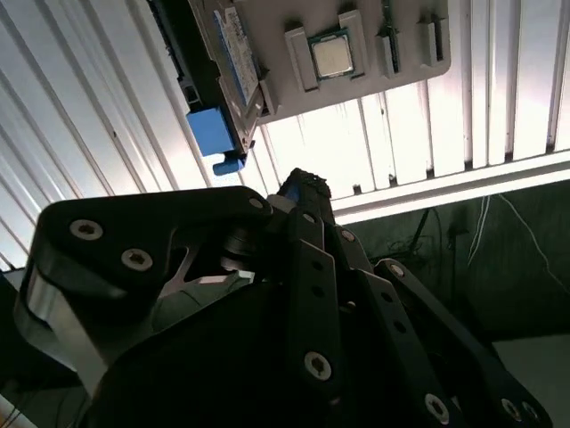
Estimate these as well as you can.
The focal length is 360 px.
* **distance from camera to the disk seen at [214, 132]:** 202mm
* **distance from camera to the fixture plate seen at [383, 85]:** 327mm
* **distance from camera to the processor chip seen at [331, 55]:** 308mm
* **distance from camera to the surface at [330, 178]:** 391mm
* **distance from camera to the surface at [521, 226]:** 1327mm
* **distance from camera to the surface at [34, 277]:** 73mm
